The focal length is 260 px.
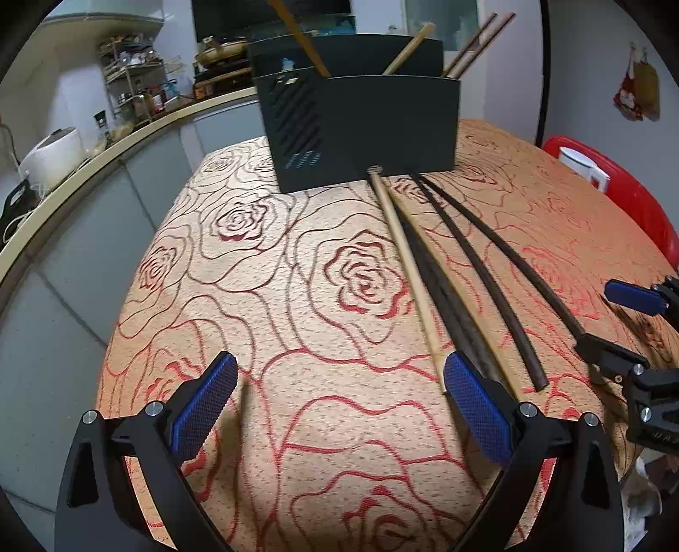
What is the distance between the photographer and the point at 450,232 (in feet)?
0.636

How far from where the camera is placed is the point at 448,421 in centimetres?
9.9

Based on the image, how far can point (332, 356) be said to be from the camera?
0.130m

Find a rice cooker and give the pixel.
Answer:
(54, 157)

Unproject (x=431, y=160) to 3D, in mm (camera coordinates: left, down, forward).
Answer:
(-105, -132, 266)

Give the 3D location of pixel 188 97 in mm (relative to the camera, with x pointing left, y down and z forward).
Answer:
(802, -961, 995)

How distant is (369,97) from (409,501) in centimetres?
29.1

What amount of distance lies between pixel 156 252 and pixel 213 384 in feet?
0.663

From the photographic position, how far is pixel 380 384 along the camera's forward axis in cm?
11.7

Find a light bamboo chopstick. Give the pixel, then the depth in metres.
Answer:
[410,263], 0.167 metres

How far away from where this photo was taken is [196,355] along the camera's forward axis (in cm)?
13.6

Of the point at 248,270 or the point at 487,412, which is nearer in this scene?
the point at 487,412

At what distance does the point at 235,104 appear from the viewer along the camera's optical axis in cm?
84.1

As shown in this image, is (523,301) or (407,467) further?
(523,301)

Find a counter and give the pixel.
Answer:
[105, 157]

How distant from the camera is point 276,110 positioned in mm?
201

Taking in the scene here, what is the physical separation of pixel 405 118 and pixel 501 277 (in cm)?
18.0

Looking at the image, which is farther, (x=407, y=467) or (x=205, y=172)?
(x=205, y=172)

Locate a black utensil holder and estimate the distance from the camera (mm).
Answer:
(361,127), 227 mm

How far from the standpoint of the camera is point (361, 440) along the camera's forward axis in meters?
0.099

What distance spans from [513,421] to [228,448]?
0.393 ft
